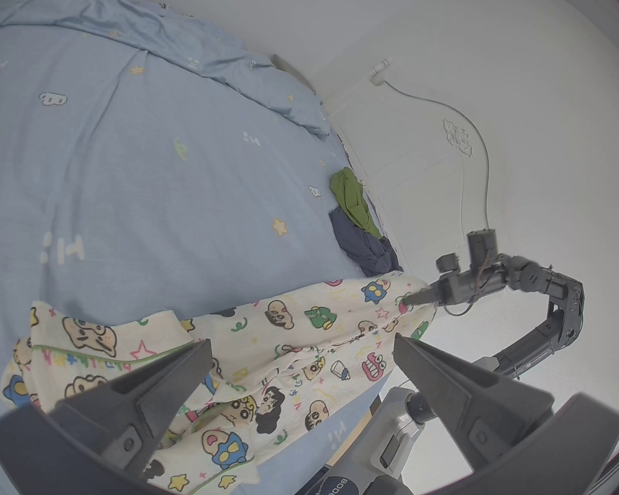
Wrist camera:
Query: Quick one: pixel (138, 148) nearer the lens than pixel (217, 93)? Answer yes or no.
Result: yes
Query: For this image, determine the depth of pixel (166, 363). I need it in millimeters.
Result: about 60 mm
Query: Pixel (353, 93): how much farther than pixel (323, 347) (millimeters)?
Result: about 835 mm
